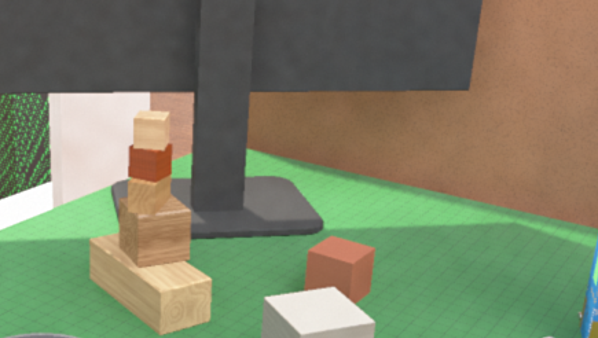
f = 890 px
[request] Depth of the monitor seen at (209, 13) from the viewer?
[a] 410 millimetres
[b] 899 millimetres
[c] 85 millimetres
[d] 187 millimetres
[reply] b
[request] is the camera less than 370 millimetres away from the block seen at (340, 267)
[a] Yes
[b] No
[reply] b
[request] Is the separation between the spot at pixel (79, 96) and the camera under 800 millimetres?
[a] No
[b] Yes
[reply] a
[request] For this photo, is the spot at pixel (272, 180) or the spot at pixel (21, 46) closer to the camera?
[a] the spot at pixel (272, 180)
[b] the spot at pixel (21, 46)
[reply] b
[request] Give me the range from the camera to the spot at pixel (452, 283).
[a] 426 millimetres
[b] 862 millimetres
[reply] b
